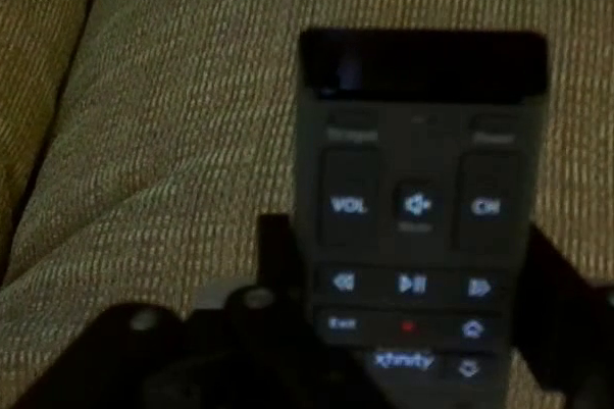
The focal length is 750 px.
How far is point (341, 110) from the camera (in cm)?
13.6
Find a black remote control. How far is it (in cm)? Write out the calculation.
Position in the image: (422, 100)
Edges: (294, 228), (526, 234)
Apparent size = √((526 - 294)² + (234 - 228)²) = 232 px
Actual size ≈ 4.4 cm
Depth = focal length × actual size / apparent size = 750 × 4.4 / 232 = 14.2 cm
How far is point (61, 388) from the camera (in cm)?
10.1
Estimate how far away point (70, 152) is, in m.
0.370
